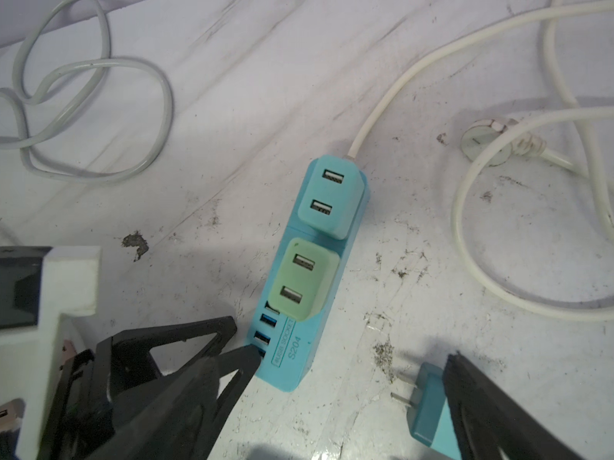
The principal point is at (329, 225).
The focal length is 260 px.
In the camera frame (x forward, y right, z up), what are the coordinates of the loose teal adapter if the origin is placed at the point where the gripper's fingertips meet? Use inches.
(2.8, 2.5, -2.5)

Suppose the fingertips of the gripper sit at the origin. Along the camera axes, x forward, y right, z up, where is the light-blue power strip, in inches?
(3.4, -0.6, -1.7)

